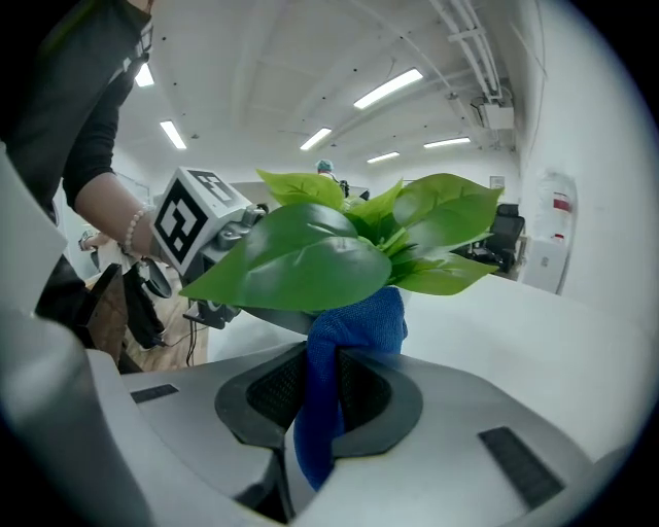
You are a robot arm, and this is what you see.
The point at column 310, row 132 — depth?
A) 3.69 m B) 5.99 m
A)
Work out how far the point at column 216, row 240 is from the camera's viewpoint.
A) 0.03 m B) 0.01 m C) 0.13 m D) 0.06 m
C)
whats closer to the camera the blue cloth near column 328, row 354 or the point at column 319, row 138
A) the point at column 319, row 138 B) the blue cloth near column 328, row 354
B)
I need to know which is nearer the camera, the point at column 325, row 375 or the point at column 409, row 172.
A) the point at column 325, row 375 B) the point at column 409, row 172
A)
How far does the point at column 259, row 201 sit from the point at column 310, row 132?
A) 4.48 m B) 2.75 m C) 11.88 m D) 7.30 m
B)
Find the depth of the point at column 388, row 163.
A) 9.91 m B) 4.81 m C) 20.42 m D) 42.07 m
B)
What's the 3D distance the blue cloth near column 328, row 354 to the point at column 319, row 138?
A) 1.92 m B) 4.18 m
B)
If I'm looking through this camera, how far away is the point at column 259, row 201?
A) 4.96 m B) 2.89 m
A)
